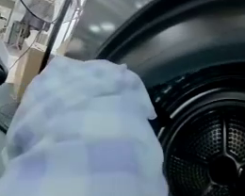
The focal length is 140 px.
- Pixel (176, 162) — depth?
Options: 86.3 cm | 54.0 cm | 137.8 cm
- 54.0 cm
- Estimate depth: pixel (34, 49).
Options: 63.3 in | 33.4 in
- 33.4 in
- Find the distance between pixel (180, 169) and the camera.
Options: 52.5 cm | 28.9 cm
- 52.5 cm
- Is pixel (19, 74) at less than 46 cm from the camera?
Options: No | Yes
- No
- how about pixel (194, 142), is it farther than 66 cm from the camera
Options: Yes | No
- No
